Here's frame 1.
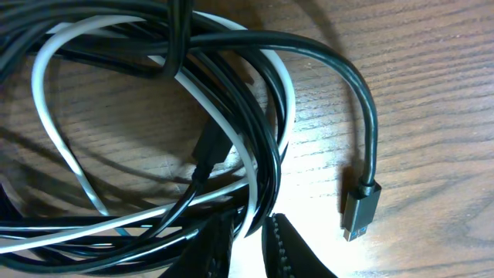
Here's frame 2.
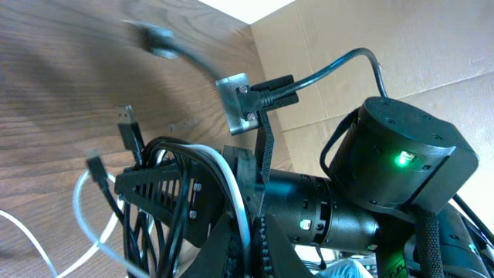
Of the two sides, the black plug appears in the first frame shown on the right.
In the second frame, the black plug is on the left.
